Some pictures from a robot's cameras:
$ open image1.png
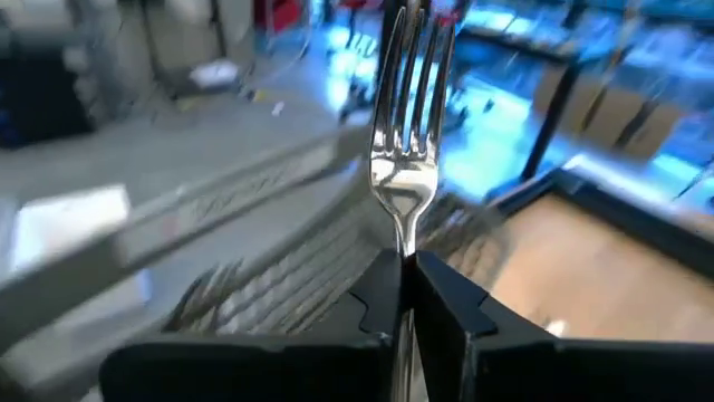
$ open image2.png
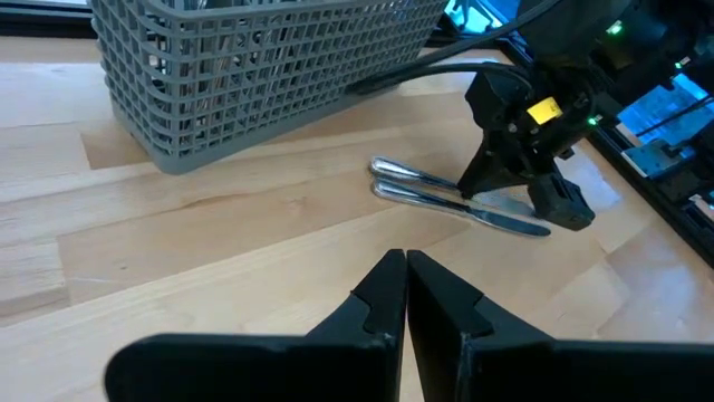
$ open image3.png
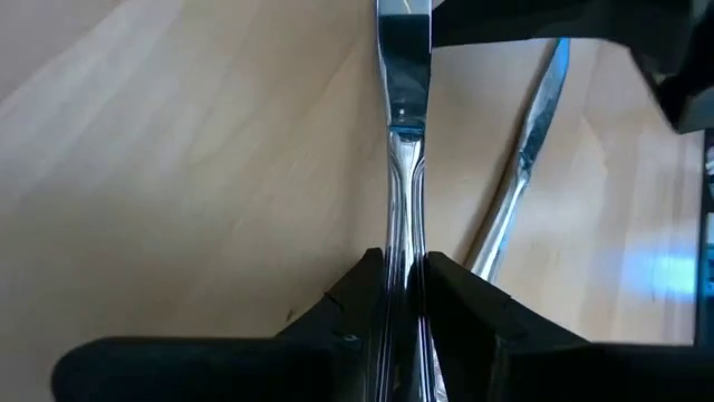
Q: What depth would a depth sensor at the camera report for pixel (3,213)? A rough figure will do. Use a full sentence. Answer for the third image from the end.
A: The depth of pixel (3,213) is 4 feet.
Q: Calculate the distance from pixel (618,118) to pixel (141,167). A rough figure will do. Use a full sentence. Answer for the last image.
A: The real-world distance between pixel (618,118) and pixel (141,167) is approximately 1 foot.
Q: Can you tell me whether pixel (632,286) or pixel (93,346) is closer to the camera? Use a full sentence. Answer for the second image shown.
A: Weighing pixel (632,286) against pixel (93,346) for camera distance, the nearer is pixel (93,346).
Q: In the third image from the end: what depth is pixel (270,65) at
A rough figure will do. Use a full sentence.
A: Relative to the camera, pixel (270,65) sits at a depth of 11 feet.
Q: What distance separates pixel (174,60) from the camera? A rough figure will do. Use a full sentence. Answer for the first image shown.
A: Looking through the camera, pixel (174,60) is about 9 feet away.
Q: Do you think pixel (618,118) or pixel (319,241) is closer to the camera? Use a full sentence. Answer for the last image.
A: Of pixel (618,118) and pixel (319,241), the lower depth value goes to pixel (319,241).
